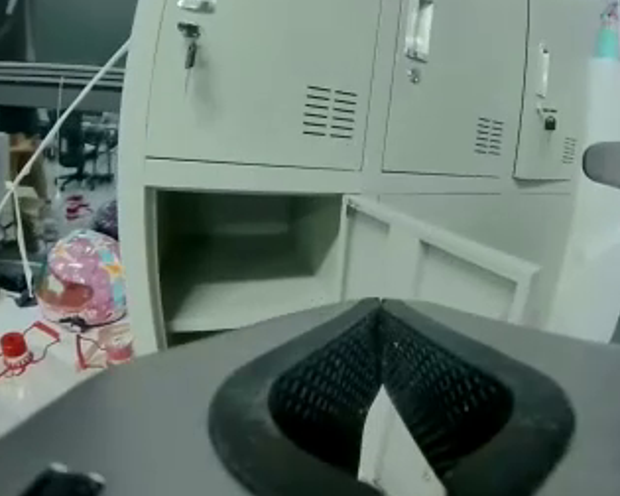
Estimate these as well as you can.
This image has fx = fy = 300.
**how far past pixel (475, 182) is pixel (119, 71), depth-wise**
Just about 13.9 inches.

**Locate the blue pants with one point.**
I can't spot any blue pants.

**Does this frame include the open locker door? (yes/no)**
Yes

